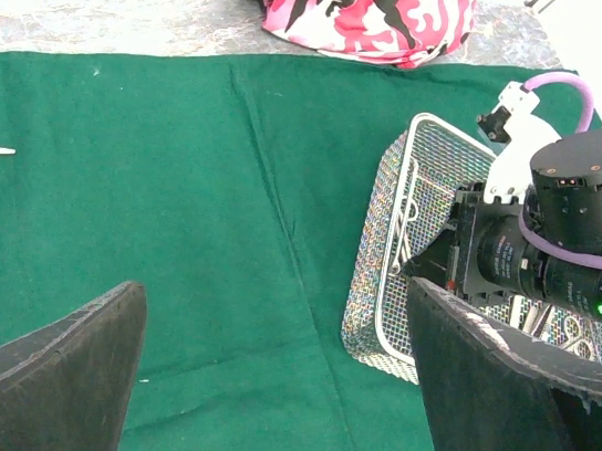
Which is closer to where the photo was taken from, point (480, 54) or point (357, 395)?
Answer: Point (357, 395), it seems.
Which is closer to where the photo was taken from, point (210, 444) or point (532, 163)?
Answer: Point (532, 163), it seems.
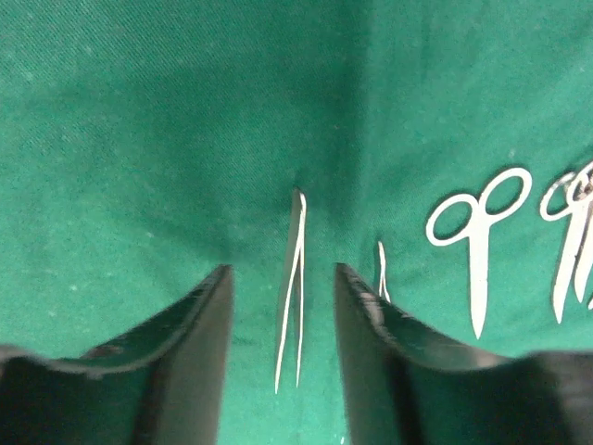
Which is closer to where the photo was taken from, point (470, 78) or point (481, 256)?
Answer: Point (470, 78), it seems.
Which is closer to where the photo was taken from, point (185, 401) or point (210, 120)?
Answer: Point (185, 401), it seems.
